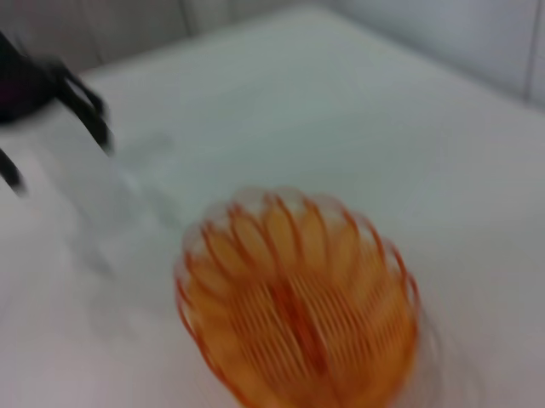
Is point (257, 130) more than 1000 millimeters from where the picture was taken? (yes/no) No
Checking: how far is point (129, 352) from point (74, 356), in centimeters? Somewhere around 3.9 centimeters.
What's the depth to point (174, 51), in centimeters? It's roughly 77.3 centimeters from the lens.
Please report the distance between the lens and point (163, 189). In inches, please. It's roughly 19.8 inches from the lens.
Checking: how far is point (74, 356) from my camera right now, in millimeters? About 361 millimeters from the camera.
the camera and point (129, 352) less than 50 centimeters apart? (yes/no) Yes
